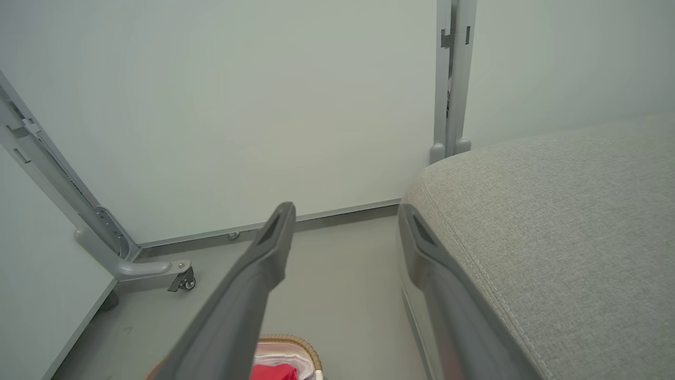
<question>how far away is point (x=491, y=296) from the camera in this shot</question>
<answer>0.236 meters</answer>
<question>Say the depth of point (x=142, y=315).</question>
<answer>0.680 meters</answer>
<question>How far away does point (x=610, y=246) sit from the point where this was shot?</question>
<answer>0.215 meters</answer>
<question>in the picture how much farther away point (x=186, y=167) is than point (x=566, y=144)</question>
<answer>0.322 meters</answer>
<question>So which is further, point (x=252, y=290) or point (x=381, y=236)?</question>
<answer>Point (x=381, y=236)</answer>
